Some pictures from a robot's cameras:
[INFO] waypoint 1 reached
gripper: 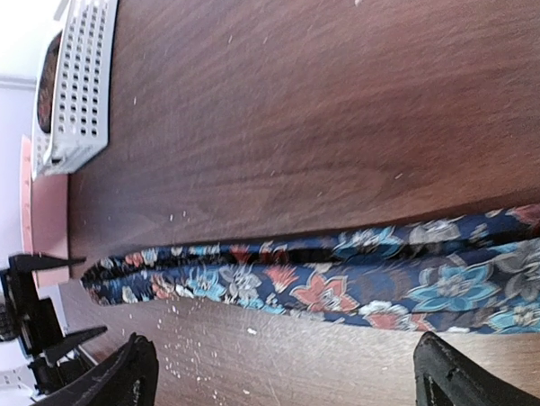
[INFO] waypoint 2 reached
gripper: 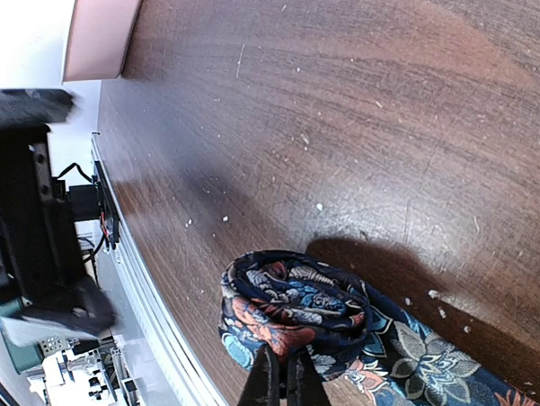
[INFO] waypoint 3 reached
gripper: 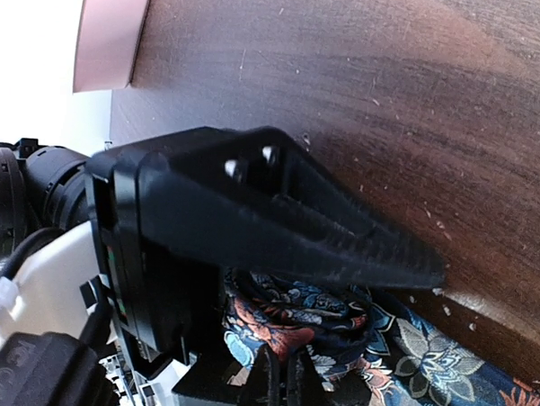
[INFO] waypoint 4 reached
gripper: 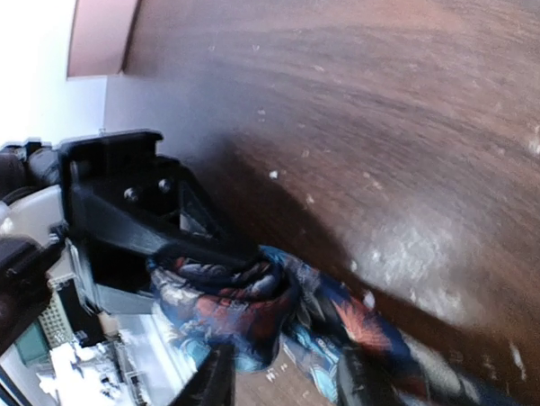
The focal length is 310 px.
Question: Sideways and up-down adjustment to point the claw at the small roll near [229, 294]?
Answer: 1.8 centimetres left, 1.7 centimetres up.

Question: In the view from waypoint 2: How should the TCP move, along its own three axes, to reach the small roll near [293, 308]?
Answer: 0.3 centimetres right, 2.0 centimetres up, 0.4 centimetres forward.

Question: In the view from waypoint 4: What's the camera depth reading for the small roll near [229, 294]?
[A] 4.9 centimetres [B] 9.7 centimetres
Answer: [B] 9.7 centimetres

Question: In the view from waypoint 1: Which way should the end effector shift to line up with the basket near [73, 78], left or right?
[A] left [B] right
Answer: [A] left

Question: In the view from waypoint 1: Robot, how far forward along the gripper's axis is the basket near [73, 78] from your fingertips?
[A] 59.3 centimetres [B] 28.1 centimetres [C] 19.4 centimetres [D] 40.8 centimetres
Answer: [B] 28.1 centimetres

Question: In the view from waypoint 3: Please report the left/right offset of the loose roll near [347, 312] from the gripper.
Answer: 1.9 centimetres right.

